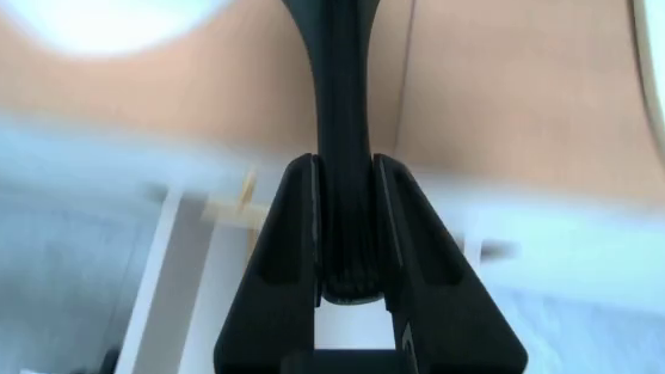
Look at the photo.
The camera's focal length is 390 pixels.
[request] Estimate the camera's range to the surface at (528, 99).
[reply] 17.4 centimetres
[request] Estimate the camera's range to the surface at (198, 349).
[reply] 51.8 centimetres
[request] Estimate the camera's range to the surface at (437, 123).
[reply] 17.0 centimetres
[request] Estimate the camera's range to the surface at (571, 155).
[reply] 16.8 centimetres
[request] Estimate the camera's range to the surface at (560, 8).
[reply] 19.0 centimetres
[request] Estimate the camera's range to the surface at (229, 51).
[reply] 17.4 centimetres
